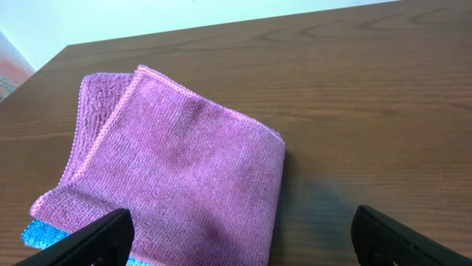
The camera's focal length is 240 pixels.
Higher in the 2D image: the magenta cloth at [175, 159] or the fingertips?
The magenta cloth at [175, 159].
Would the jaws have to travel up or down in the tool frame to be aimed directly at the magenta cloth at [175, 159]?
down
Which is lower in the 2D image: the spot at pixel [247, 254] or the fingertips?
The spot at pixel [247, 254].
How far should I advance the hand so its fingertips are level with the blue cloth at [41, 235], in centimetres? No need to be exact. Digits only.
5
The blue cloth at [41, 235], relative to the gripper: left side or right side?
left
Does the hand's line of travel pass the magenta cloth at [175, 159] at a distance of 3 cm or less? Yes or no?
No.
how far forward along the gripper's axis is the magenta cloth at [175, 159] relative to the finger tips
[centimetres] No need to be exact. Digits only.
8
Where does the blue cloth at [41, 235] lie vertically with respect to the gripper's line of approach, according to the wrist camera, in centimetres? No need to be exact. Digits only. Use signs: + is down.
7
